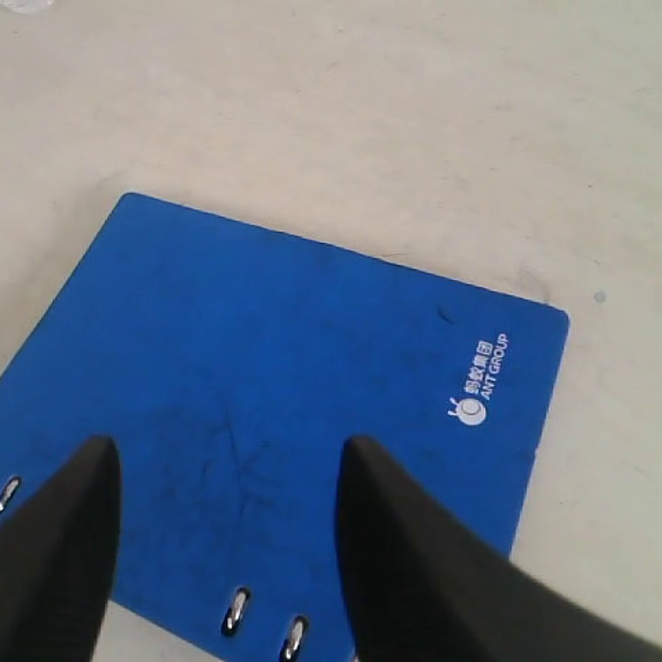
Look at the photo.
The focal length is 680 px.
the binder at (225, 345) depth from viewpoint	26.1 cm
